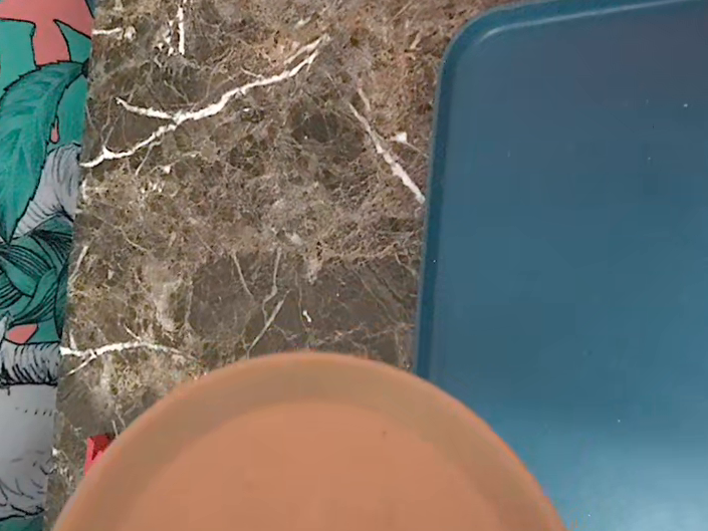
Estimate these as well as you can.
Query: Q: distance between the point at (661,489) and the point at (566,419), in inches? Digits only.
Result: 1.9
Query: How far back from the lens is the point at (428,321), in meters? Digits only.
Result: 0.391
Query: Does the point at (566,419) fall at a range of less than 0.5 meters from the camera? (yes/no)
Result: Yes
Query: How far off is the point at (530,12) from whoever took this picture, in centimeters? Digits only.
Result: 36.1
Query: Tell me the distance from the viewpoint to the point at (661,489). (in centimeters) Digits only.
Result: 32.2
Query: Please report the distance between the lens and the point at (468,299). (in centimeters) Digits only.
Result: 37.9
